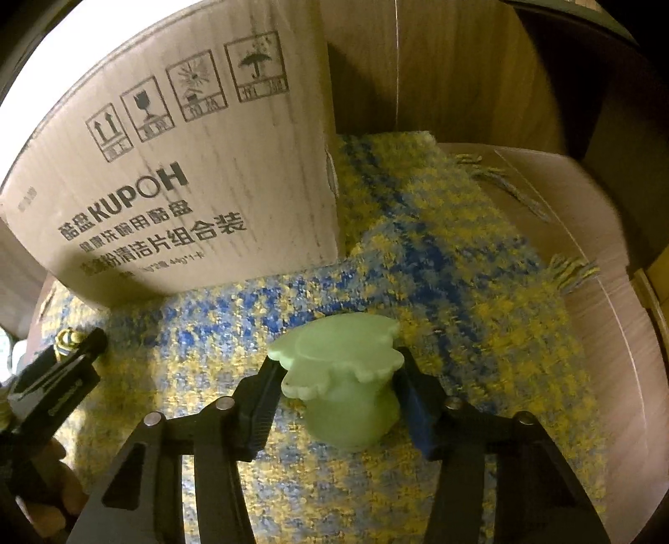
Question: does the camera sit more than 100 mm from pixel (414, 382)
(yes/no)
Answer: No.

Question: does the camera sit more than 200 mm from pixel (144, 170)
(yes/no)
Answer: No.

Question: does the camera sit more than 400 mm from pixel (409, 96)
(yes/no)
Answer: No.

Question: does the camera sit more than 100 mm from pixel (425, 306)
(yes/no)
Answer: Yes.

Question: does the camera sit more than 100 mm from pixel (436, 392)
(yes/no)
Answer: No.

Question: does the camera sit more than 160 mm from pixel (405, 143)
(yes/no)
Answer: Yes.

